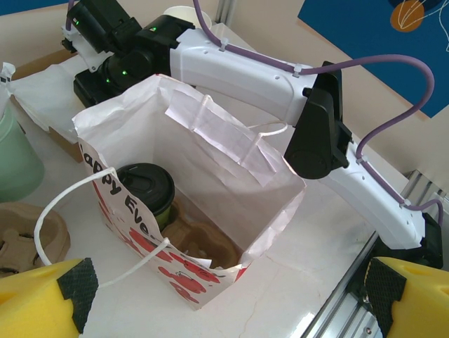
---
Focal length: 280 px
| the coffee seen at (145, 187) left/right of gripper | Left |
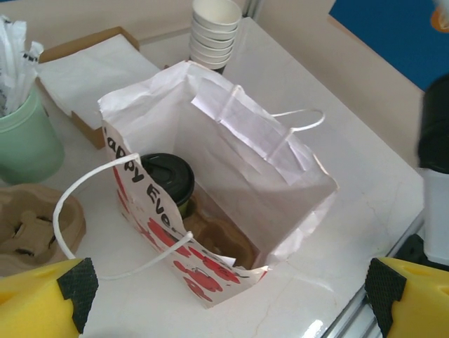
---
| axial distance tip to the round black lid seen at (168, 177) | 10.0 inches |
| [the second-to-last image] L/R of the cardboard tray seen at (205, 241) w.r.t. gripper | Left |
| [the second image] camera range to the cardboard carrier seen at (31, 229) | 14.2 inches |
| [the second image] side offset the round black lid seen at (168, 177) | Left: 3.1 inches |
